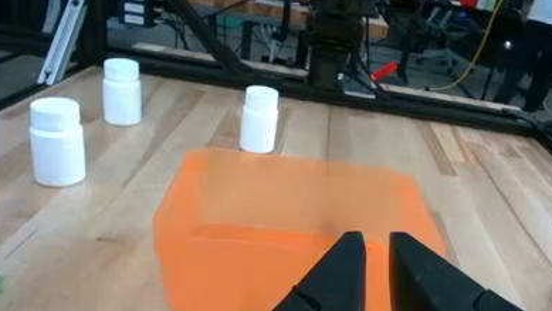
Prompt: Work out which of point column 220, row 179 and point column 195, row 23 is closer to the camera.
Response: Point column 220, row 179

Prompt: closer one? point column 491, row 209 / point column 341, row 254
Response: Point column 341, row 254

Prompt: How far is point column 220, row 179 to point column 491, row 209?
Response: 301 millimetres

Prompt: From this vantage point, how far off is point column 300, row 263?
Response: 273 millimetres

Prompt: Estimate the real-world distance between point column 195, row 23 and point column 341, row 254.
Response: 691 millimetres

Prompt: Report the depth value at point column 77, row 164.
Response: 440 millimetres

